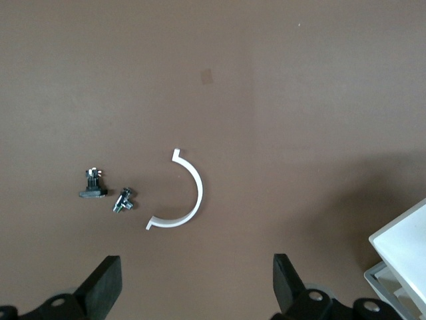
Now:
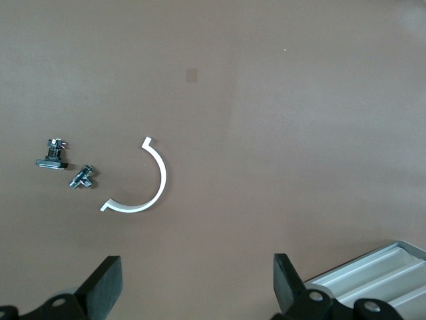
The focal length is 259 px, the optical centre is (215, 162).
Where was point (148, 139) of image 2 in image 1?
[177, 150]
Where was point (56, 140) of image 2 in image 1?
[92, 170]
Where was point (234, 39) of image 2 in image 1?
[242, 28]
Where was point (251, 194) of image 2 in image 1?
[293, 185]
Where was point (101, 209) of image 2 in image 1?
[146, 228]
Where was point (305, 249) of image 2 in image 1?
[364, 233]
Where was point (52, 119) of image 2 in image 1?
[85, 150]
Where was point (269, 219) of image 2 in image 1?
[317, 208]
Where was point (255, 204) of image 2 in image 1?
[300, 195]
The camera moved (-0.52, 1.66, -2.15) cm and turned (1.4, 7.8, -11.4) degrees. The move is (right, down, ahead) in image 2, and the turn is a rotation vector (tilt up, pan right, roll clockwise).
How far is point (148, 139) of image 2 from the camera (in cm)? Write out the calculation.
In image 1: (177, 150)
Lens distortion: small
Corrected for the turn = (177, 150) rotated by (-1.4, -7.8, 11.4) degrees = (143, 145)
Disparity in y = 145 − 139 = 6 px, too small to triangulate
Depth by eye ≈ 57.2 cm
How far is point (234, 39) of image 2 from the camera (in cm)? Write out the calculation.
In image 1: (242, 28)
Lens distortion: small
Corrected for the turn = (242, 28) rotated by (-1.4, -7.8, 11.4) degrees = (231, 42)
Disparity in x = 231 − 234 = -3 px, too small to triangulate
Depth by eye ≈ 56.5 cm
